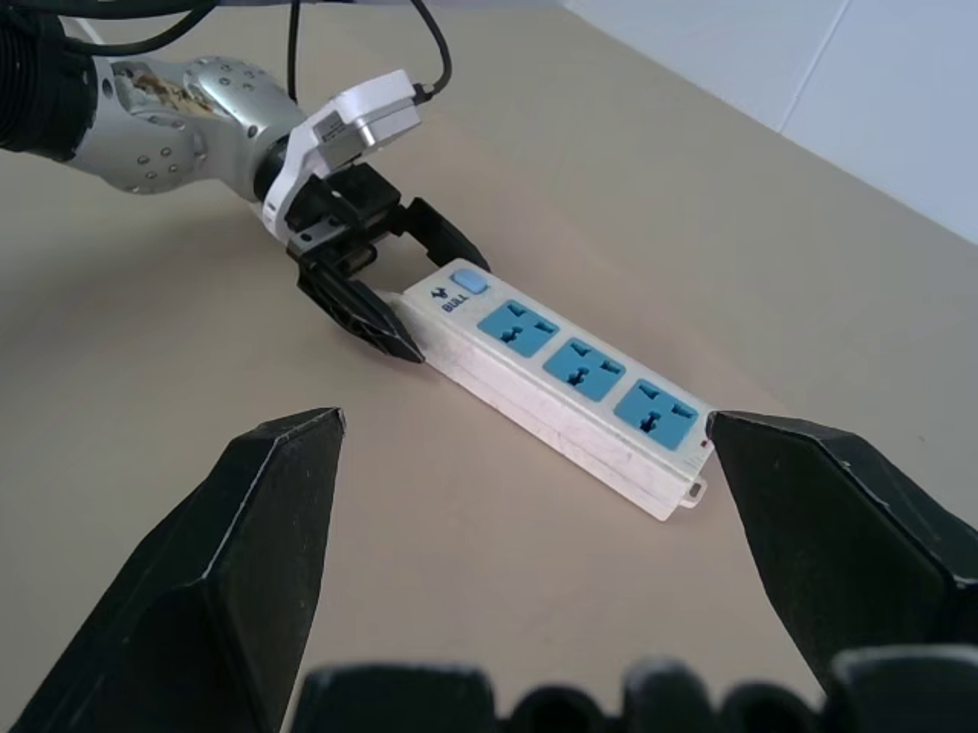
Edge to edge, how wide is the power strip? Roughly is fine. 0.06 m
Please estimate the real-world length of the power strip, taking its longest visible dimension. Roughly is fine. 0.17 m
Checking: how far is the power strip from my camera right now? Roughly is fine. 0.29 m
